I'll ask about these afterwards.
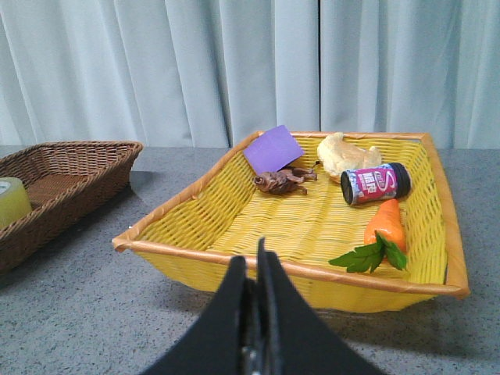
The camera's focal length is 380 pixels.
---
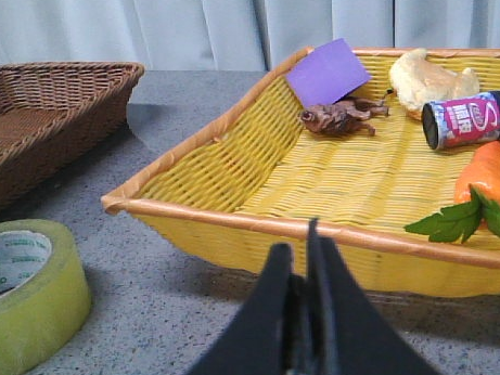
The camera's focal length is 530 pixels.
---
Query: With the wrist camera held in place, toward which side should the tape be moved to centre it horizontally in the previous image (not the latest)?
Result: right
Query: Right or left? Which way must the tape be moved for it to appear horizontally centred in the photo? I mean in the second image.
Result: right
